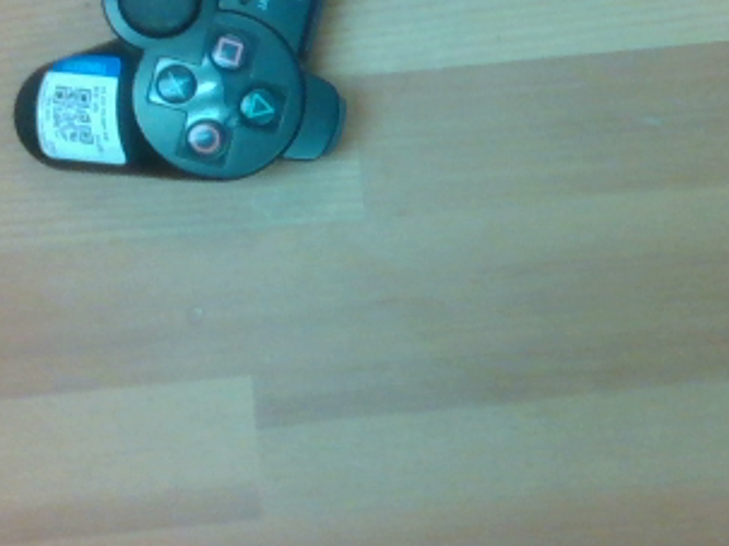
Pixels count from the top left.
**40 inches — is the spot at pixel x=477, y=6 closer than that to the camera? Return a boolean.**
true

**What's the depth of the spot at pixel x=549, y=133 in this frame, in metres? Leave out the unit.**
0.408

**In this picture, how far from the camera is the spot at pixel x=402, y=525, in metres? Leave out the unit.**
0.423

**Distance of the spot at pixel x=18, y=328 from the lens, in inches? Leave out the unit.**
16.9

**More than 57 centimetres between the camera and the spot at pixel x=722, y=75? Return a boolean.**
false

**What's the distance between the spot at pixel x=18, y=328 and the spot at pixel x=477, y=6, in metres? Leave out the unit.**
0.160

